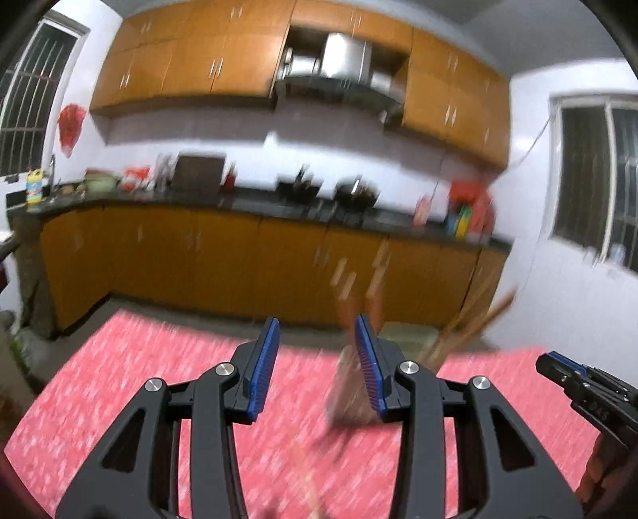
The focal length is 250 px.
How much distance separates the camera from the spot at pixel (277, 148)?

171.0 cm

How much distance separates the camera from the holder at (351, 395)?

26.8 cm

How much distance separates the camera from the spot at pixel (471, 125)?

143.9 cm

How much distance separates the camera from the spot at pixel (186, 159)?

159.2 cm

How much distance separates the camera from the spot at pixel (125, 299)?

137.7 cm

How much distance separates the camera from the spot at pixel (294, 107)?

163.0 cm

